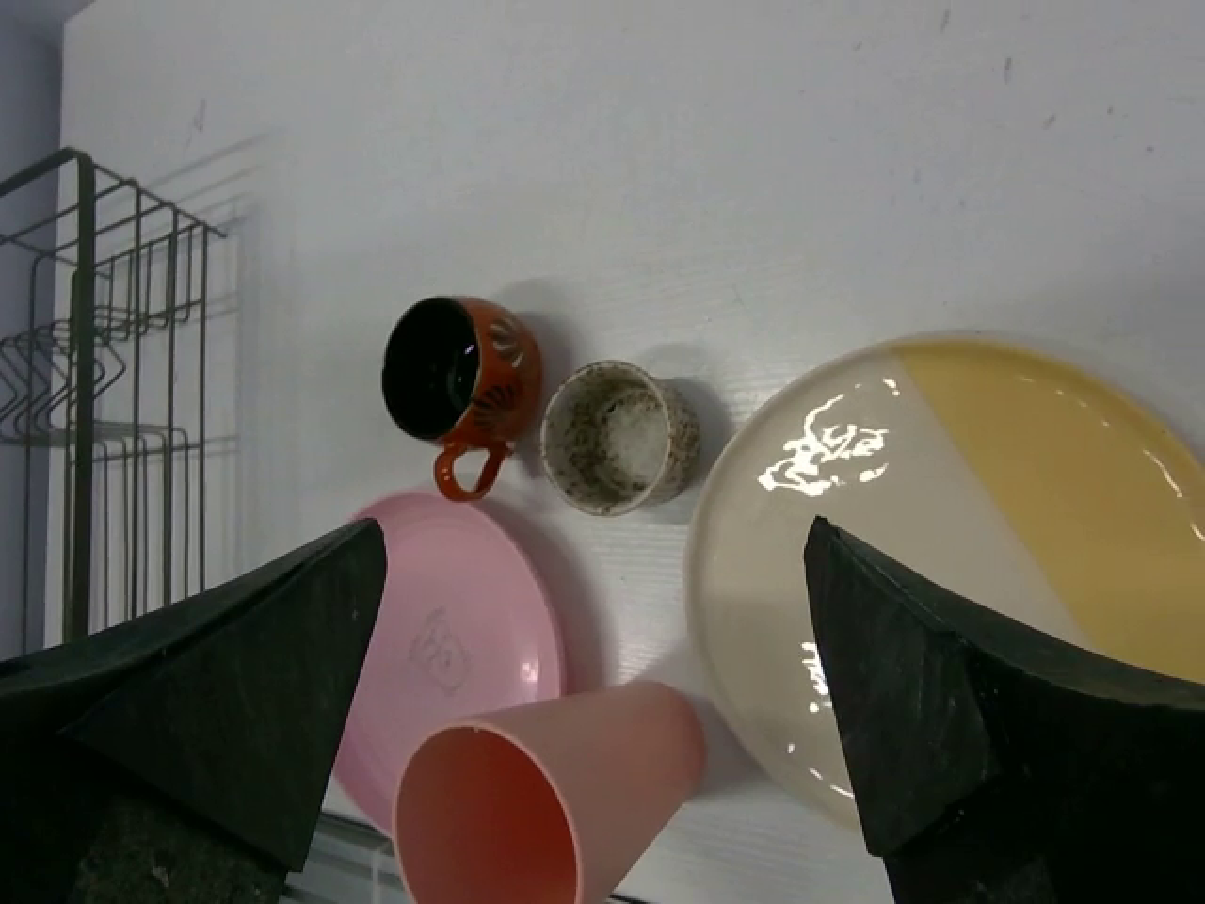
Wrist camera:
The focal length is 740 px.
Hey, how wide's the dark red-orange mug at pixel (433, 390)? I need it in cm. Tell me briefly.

roughly 8.5cm

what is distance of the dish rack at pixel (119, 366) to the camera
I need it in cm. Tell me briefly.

64.8cm, roughly.

